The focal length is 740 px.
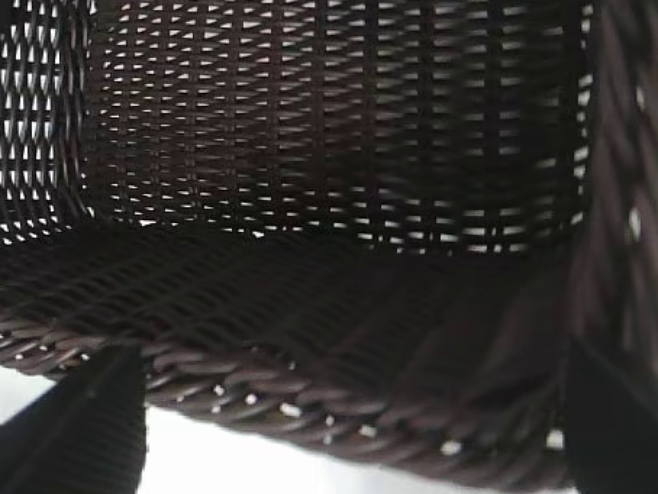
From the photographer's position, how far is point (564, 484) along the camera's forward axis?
0.142 m

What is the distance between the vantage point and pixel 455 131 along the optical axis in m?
0.275

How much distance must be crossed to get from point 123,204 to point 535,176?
198 mm

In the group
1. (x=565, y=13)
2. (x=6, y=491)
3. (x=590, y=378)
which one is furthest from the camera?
(x=565, y=13)

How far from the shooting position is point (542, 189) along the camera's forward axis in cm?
26.5

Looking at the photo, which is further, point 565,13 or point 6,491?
point 565,13

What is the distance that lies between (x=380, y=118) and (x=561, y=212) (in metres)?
0.077

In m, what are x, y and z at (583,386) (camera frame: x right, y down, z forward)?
(0.038, 0.021, 0.113)

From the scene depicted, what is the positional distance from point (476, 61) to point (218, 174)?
0.125 metres

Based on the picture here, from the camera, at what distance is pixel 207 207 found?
0.335m

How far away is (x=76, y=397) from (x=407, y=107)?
207 millimetres

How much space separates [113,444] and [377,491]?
0.755 feet

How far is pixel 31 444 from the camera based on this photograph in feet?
0.293

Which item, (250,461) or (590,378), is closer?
(590,378)

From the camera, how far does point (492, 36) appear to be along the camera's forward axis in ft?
0.887

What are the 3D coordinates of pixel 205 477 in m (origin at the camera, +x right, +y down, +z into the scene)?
(-0.059, 0.110, 0.366)

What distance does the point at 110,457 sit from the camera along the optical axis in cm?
10.8

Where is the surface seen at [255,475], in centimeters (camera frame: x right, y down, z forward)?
(-3.4, 10.5, 35.1)

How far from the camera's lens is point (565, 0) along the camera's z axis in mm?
260

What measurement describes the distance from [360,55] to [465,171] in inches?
2.57

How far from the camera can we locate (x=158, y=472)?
1.255ft

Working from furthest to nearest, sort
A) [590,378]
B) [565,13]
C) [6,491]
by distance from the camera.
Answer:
[565,13]
[590,378]
[6,491]

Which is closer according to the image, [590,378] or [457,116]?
[590,378]
